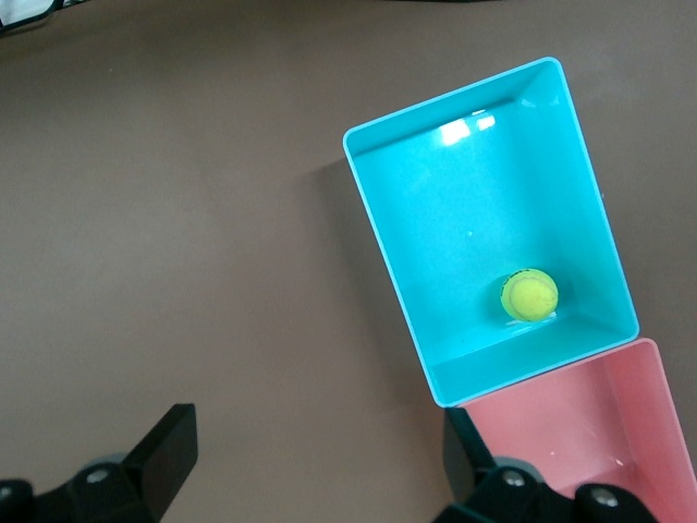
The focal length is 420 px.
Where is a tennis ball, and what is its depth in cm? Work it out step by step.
Location: (530, 295)
Opposite edges: (530, 268), (530, 321)
Apparent size = 321 - 268 = 53 px
True size ~ 6.5 cm
Distance = focal length * true size / apparent size = 420 * 6.5 / 53 = 51.5 cm
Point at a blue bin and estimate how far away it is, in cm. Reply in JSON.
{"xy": [381, 207], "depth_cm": 54.4}
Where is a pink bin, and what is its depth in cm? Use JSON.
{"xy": [610, 426], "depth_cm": 57.8}
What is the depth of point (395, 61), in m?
0.526
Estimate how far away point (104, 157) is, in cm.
52.9
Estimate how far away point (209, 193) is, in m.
0.535
